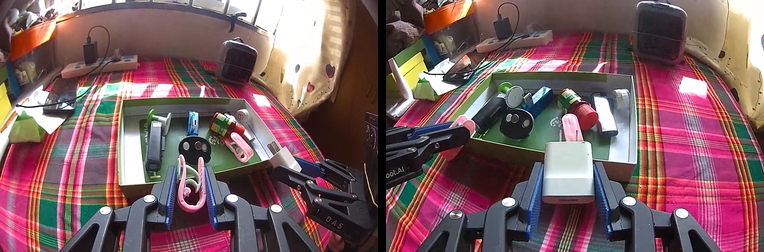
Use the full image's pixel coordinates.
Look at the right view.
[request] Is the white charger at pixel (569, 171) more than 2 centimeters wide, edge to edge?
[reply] Yes.
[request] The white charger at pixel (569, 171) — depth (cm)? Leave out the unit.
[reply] 11.0
